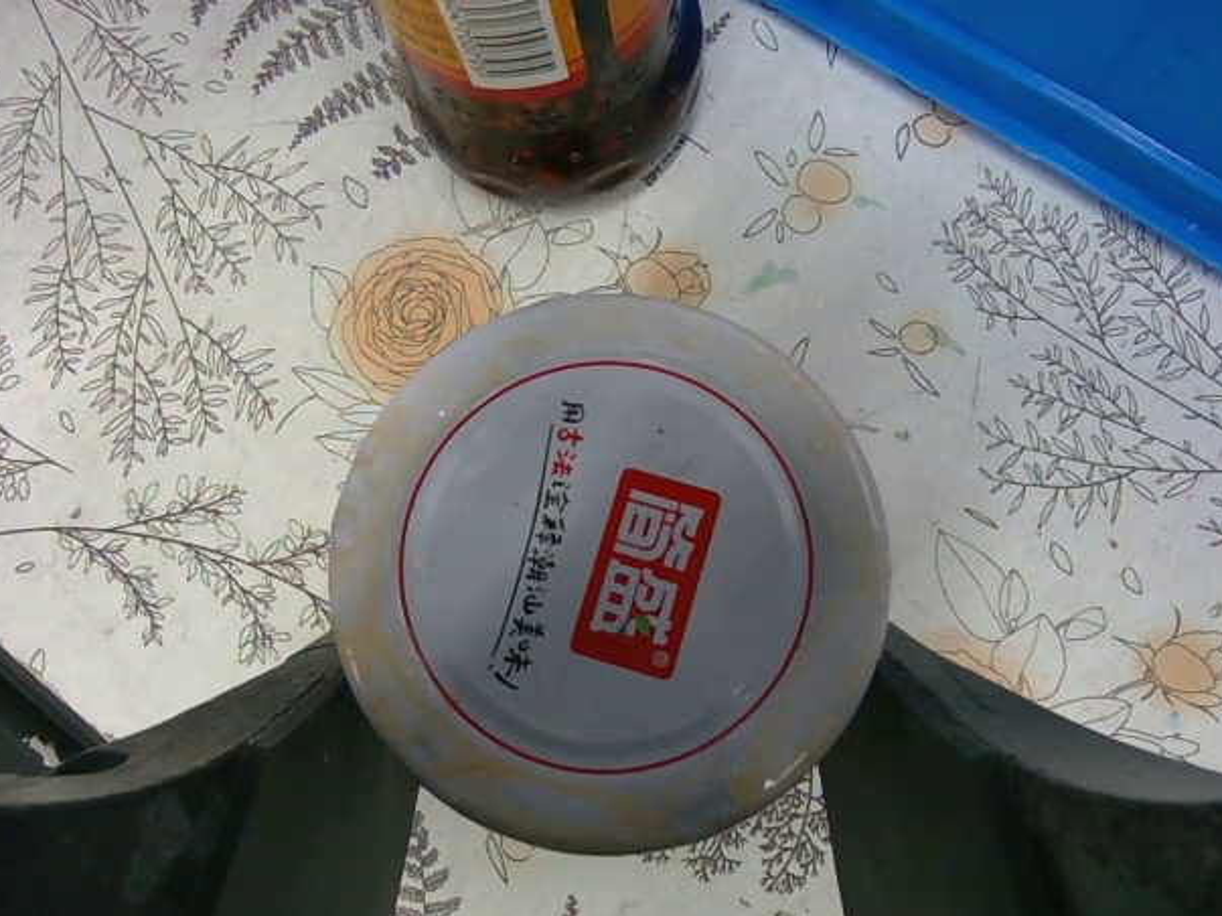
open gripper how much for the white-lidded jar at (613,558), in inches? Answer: 2.4in
